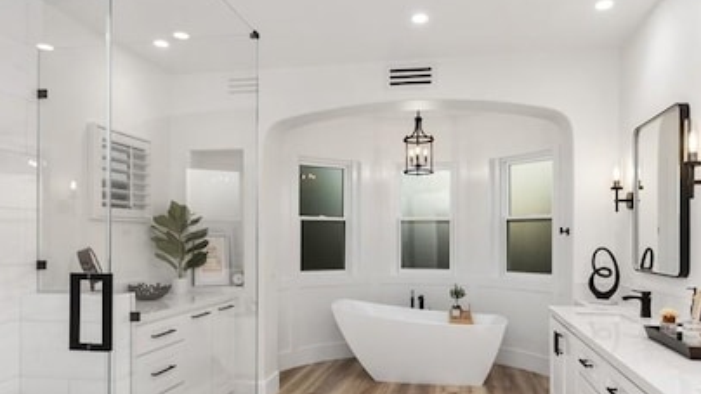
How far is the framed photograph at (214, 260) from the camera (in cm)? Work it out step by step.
Endpoints: (212, 235), (212, 286)
True size ~ 31.5 cm
Size in pixels = 286 - 235 = 51 px
Focal length ~ 470 px
Distance = focal length * true size / size in pixels = 470 * 31.5 / 51 = 290.3 cm
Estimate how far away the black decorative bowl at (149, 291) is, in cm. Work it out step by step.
Endpoints: (127, 288), (171, 288)
True size ~ 23.9 cm
Size in pixels = 171 - 127 = 44 px
Distance = focal length * true size / size in pixels = 470 * 23.9 / 44 = 255.3 cm
